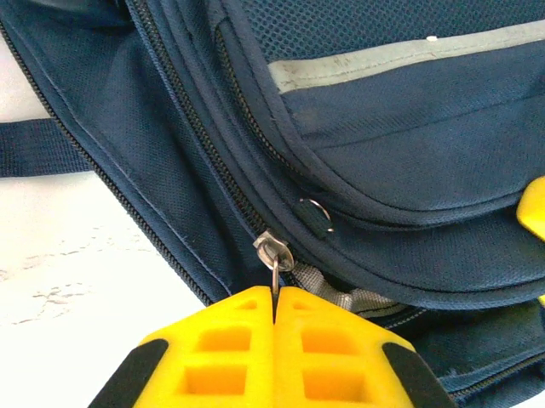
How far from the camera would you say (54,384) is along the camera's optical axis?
0.463 ft

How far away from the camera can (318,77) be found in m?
0.102

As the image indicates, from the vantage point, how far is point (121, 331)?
152 millimetres

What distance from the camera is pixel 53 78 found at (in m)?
0.117

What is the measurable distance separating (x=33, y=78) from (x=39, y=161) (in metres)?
0.040

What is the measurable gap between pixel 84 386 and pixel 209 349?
0.368 ft

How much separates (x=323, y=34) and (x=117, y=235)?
122mm

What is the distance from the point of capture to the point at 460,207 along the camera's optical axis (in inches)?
4.18

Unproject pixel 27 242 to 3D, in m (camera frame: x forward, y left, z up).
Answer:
(0.143, 0.106, -0.017)

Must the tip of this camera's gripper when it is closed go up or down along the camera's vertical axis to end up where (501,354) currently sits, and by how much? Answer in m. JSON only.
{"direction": "down", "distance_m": 0.027}

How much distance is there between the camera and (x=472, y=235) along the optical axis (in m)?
0.110

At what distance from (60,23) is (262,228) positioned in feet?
0.355

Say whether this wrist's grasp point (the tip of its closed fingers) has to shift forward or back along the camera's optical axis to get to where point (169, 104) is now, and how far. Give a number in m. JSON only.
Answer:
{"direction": "forward", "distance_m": 0.025}

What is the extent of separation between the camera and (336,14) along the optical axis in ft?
0.343

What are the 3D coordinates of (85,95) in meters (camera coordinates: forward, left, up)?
(0.118, 0.066, 0.038)

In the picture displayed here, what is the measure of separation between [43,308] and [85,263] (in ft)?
0.080

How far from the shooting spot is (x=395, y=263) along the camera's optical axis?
104 millimetres

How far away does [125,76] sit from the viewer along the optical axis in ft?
0.401

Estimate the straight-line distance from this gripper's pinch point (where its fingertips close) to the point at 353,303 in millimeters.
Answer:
33

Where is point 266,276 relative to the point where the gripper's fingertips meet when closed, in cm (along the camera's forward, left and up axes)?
(2.3, 0.3, 0.3)

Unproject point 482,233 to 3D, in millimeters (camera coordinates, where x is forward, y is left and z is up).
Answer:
(110, -71, -10)

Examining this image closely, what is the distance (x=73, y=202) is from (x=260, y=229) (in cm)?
9.9
